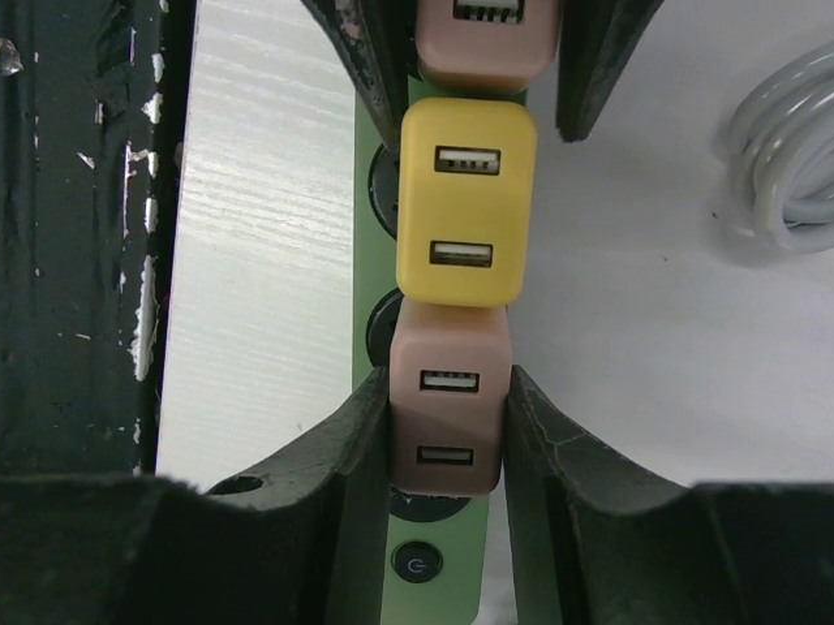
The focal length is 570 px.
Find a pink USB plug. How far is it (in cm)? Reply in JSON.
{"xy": [485, 39], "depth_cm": 9.8}
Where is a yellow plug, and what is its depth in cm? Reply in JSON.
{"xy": [469, 137], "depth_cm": 10.4}
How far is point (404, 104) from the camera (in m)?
0.111
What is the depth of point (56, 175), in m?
0.182
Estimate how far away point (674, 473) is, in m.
0.212
